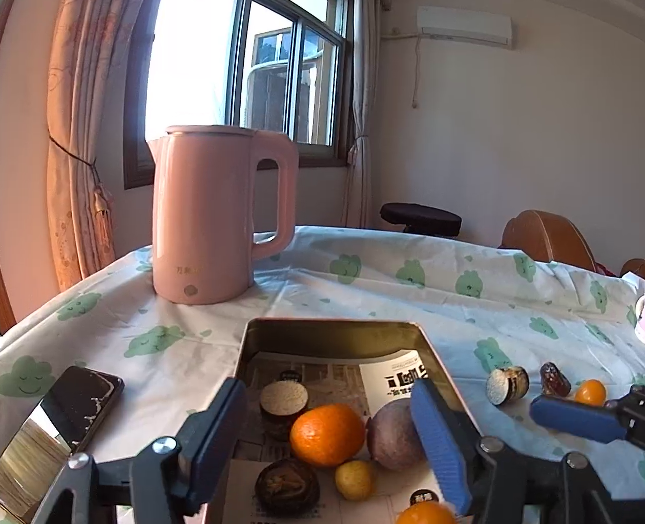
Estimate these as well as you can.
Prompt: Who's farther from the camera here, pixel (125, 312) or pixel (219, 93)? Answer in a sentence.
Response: Pixel (219, 93) is the farther one.

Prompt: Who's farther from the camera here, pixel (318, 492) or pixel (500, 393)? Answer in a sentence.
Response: Pixel (500, 393) is the farther one.

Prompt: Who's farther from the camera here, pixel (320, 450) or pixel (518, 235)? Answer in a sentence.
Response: Pixel (518, 235) is the farther one.

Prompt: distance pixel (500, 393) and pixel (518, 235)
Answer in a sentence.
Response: My estimate is 1.785 metres.

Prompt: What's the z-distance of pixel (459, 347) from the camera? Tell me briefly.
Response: Estimated at 0.306 metres.

